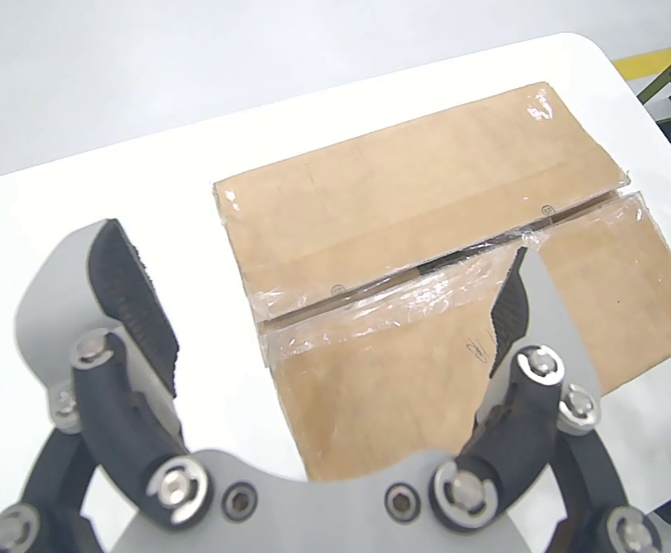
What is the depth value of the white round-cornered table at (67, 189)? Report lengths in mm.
438 mm

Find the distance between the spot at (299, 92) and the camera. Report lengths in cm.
119.5 cm

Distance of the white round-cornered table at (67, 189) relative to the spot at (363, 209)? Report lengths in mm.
385 mm

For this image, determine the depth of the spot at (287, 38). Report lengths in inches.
49.2 in

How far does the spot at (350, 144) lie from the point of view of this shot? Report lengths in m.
0.293 m

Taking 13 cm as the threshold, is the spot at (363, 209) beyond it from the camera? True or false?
True

